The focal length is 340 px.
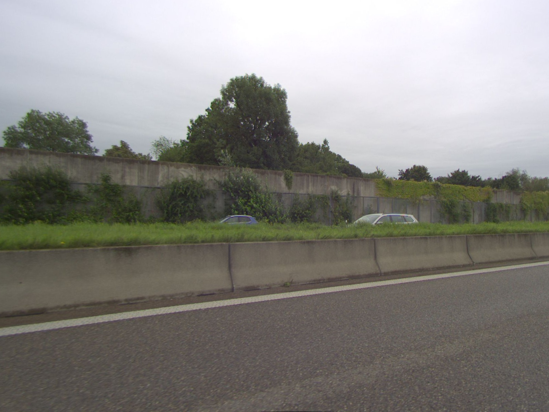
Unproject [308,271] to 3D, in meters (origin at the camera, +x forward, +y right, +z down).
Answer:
(6.79, 0.70, 1.26)

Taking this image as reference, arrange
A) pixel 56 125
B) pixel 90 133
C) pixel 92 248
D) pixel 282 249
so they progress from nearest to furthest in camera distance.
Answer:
1. pixel 92 248
2. pixel 282 249
3. pixel 56 125
4. pixel 90 133

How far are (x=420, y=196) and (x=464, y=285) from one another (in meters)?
42.6

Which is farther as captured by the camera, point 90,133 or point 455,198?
point 90,133

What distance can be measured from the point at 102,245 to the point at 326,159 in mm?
41726

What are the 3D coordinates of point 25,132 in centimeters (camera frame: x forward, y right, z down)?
(6160, -4272, -1213)

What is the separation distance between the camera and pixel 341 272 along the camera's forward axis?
23.0 ft

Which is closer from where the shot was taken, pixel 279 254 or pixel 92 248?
pixel 92 248

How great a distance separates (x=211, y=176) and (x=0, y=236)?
2770 centimetres

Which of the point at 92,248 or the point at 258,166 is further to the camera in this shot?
the point at 258,166

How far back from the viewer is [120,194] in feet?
94.9

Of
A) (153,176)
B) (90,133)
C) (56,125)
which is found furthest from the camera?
(90,133)

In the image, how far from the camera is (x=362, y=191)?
41.5m

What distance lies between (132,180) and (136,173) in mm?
653

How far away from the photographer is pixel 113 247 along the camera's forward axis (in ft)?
17.6

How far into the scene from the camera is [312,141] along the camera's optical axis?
159ft

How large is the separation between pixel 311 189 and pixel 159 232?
32.3 metres

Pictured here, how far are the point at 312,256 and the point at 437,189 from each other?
47.2 meters

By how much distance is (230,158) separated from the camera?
3823 cm

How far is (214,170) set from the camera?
3321cm

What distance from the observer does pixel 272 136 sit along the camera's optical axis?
4021cm

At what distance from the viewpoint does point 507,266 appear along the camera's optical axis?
334 inches

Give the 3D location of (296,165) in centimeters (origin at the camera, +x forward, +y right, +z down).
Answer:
(4544, 303, -524)
